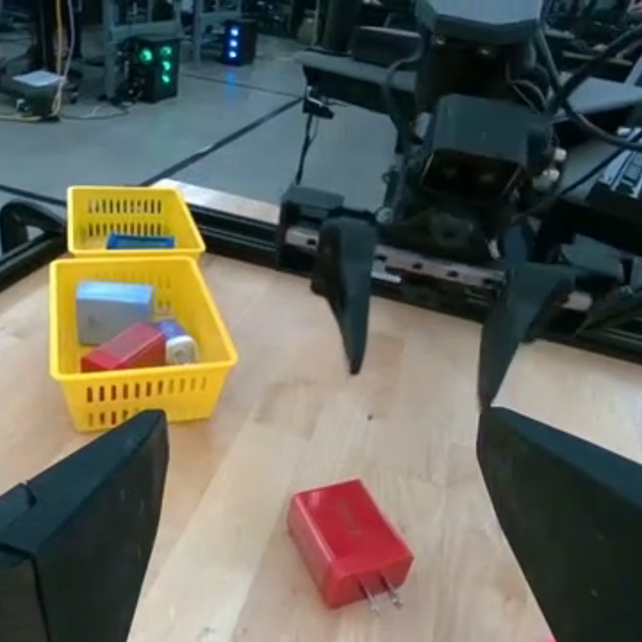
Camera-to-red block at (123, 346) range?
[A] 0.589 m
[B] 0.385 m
[B] 0.385 m
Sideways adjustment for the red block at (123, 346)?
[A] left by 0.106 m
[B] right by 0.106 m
[A] left by 0.106 m
